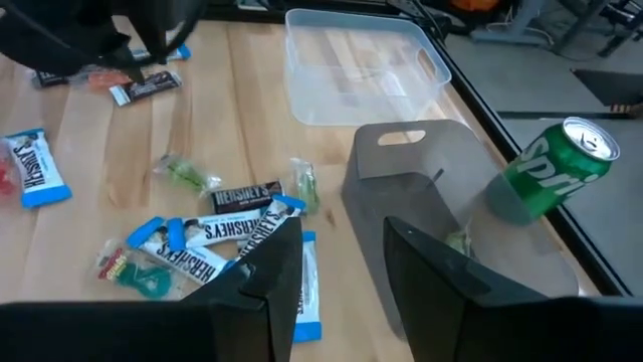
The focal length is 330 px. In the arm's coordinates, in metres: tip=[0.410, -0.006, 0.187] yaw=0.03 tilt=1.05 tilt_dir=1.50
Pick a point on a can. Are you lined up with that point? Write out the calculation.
Can: at (549, 181)
Going straight down, the gripper lands at: (291, 354)
Offset right in the image ~ 0.237 m
Offset up in the image ~ 0.144 m
Image right, in the arm's axes = (cos(yaw), sin(yaw)) = (cos(0.03), sin(0.03)) = (1.000, 0.030)
Image up, in the arm's axes = (-sin(yaw), cos(yaw)) = (-0.030, 1.000)
Move = offset right * image right + offset up * image up = 0.237 * (1.000, 0.030) + 0.144 * (-0.030, 1.000) = (0.233, 0.151) m
Goal = tip + move = (0.410, -0.006) + (0.233, 0.151) = (0.643, 0.145) m
Distance to move = sqrt(0.233**2 + 0.151**2) = 0.278 m
Lined up (within 0.02 m)? 0.278 >= 0.02, so no
